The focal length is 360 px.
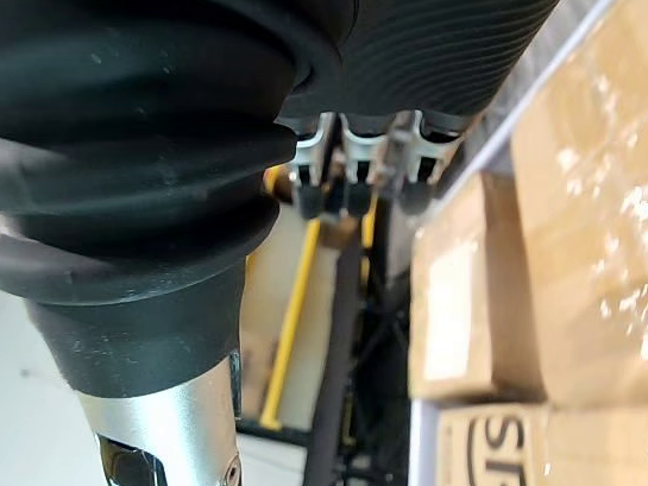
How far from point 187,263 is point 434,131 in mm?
77

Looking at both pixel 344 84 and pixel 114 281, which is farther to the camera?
pixel 344 84

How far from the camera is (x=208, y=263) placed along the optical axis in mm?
60

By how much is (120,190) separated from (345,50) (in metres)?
0.045

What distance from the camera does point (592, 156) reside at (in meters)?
0.205

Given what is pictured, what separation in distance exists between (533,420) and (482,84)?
215mm

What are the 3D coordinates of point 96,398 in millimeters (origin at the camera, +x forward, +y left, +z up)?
(72, 46, -32)

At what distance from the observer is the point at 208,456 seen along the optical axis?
87mm

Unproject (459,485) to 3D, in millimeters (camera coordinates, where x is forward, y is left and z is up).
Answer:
(281, -107, -190)

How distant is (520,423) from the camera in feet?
0.742

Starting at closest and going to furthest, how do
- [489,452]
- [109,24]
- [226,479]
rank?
[109,24] → [226,479] → [489,452]

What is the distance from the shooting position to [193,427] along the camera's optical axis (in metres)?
0.081

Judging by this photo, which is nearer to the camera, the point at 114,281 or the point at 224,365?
the point at 114,281

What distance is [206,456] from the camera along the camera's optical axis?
86 millimetres

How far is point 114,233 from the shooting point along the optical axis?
2.19 inches

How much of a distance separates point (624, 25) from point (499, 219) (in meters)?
0.155

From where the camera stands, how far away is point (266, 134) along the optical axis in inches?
2.42

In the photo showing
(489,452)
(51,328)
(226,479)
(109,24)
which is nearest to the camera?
(109,24)

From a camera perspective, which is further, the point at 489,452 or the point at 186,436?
the point at 489,452

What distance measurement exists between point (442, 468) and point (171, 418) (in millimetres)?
311

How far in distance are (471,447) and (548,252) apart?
161 mm

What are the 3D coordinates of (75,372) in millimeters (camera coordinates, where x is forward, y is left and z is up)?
(68, 48, -25)

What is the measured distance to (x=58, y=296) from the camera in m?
0.055
